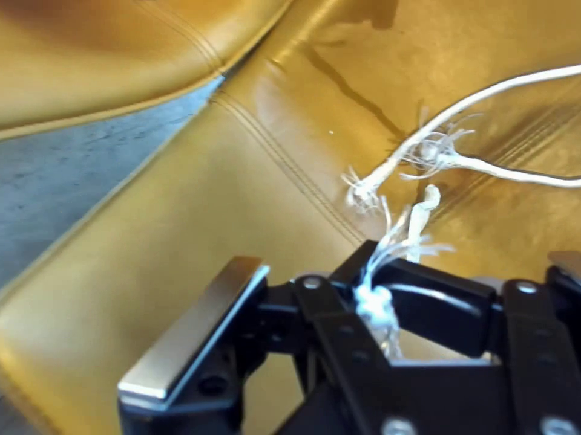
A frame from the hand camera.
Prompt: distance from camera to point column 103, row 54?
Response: 11.6 inches.

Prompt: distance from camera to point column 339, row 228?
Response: 15.5 inches.

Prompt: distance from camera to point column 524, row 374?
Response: 3.2 inches.

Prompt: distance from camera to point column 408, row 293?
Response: 5.5 inches.

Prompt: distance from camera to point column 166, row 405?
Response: 3.4 inches.

